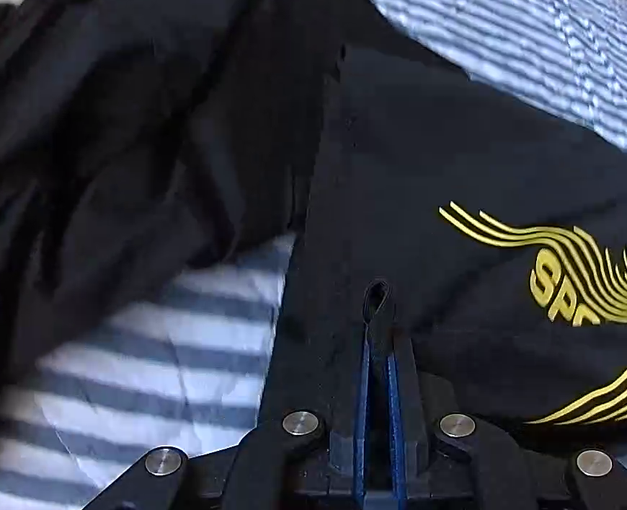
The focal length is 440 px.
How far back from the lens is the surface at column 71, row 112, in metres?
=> approximately 0.143 m
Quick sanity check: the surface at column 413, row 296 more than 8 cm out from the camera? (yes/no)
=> yes
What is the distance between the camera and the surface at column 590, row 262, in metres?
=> approximately 0.210 m
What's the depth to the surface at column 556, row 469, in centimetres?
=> approximately 6.6 cm
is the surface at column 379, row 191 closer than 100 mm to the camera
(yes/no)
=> no
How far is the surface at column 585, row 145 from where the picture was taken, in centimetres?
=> approximately 24.3 cm
